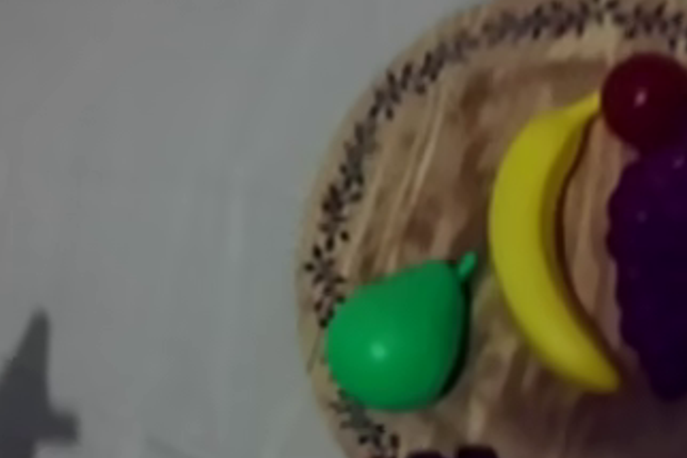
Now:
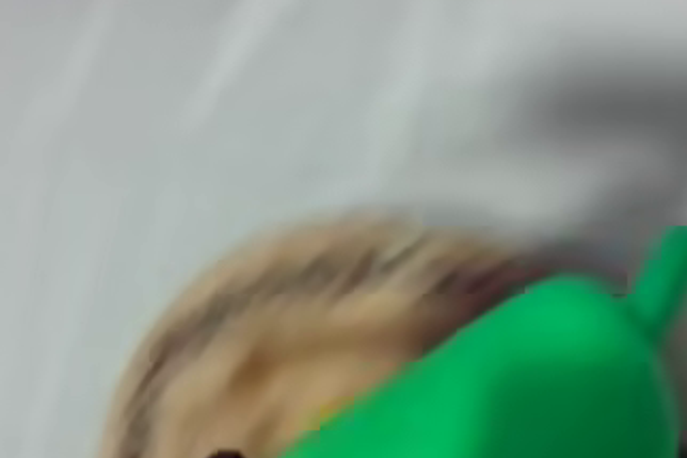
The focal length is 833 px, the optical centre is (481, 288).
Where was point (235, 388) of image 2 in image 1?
[454, 125]
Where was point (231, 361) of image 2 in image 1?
[453, 102]
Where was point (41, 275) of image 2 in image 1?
[271, 57]
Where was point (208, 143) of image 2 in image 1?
out of view
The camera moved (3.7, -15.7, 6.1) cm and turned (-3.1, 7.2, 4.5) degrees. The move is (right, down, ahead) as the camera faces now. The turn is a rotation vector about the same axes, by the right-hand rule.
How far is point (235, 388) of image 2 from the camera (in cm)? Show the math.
Same point in image 1: (454, 125)
Lens distortion: too large to triangulate
Depth ~ 37.7 cm
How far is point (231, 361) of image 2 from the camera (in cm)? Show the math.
Same point in image 1: (453, 102)
Lens distortion: too large to triangulate
Depth ~ 37.7 cm
